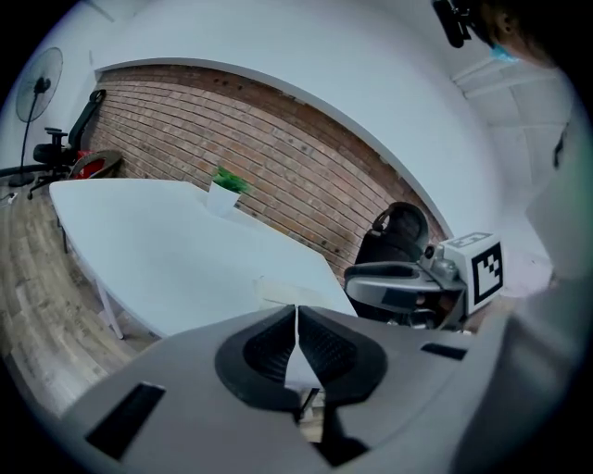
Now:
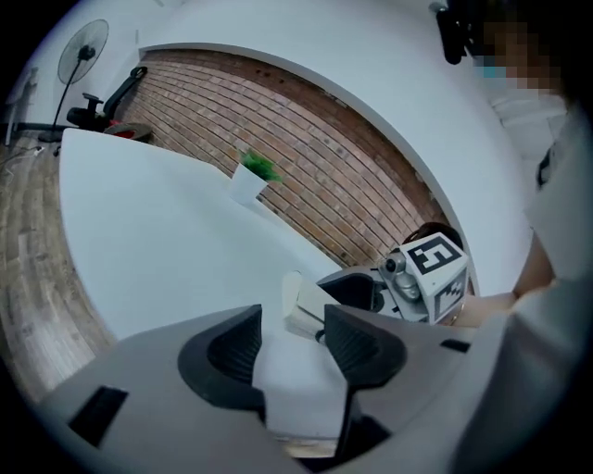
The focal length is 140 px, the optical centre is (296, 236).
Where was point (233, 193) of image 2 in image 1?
[213, 208]
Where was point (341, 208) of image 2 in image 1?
[314, 201]
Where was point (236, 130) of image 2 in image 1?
[204, 143]
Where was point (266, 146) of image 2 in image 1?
[234, 155]
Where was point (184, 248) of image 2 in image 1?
[186, 266]
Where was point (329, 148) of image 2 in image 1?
[294, 147]
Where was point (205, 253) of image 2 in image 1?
[201, 266]
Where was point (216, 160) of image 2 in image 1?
[189, 175]
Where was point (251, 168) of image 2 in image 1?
[222, 184]
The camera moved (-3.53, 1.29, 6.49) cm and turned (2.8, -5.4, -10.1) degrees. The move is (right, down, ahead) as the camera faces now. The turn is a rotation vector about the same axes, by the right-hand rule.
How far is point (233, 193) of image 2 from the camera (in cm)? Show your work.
Same point in image 1: (213, 208)
Lens distortion: too large to triangulate
Estimated depth ≈ 38.8 cm
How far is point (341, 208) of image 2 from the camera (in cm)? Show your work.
Same point in image 1: (314, 201)
Lens distortion: small
Corrected for the turn = (314, 201) rotated by (-2.8, 5.4, 10.1) degrees = (333, 212)
Parallax in x = 333 - 341 = -8 px, too small to triangulate
Estimated depth ≈ 74.1 cm
